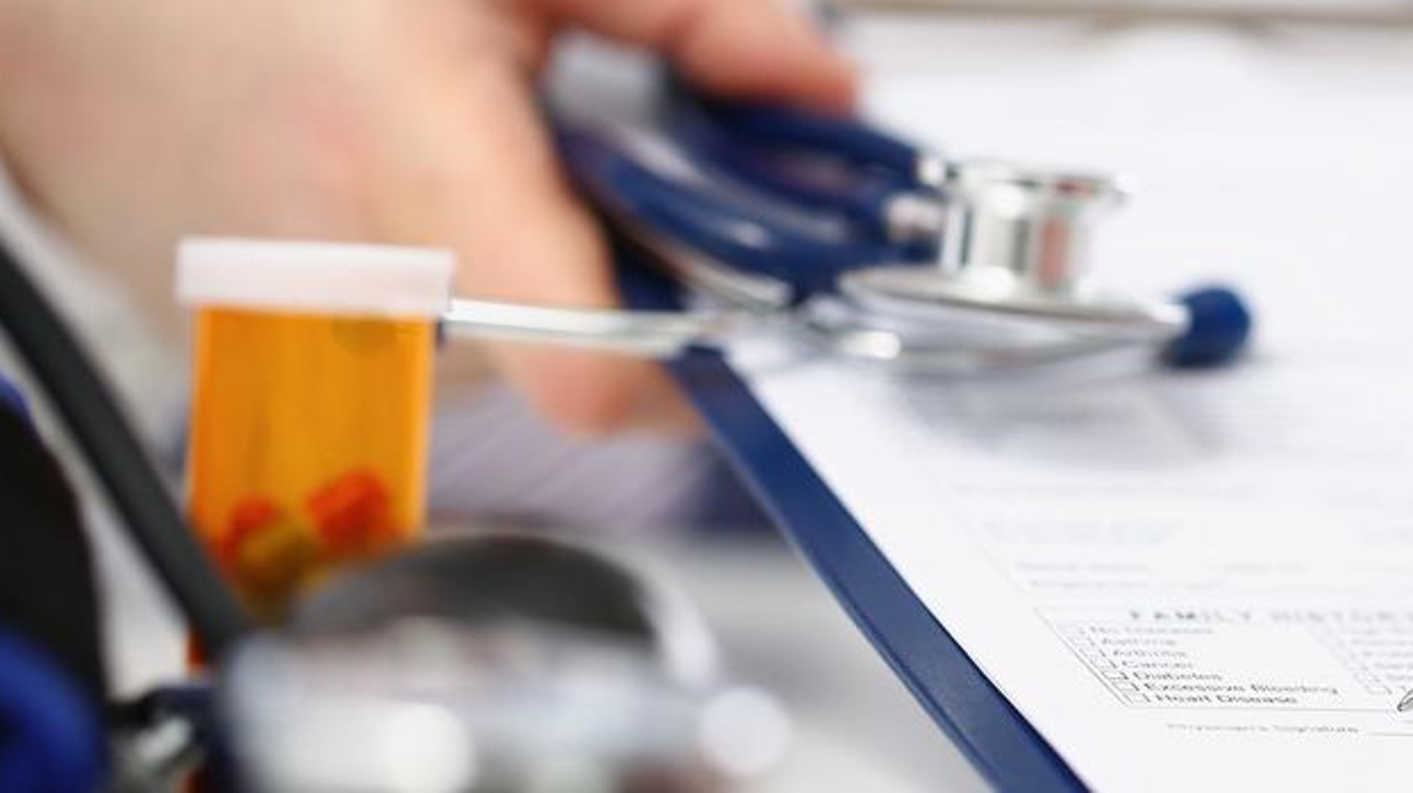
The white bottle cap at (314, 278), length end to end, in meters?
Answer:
Around 0.035 meters
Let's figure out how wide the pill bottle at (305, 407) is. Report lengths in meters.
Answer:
Around 0.031 meters
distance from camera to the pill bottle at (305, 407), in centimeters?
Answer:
Around 47.3 centimeters
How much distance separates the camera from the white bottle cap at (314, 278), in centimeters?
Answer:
Around 46.9 centimeters
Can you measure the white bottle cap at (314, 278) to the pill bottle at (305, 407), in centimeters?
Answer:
Around 1.8 centimeters
